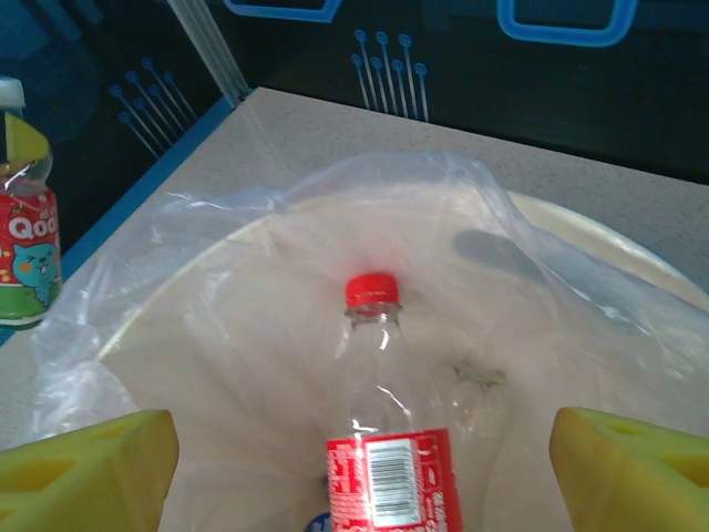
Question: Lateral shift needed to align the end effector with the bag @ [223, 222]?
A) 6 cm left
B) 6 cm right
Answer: A)

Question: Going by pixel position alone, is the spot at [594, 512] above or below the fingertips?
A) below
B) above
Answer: A)

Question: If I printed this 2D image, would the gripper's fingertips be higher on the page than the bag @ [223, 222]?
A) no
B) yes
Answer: A)

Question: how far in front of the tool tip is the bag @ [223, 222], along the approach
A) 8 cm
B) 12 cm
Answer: B)

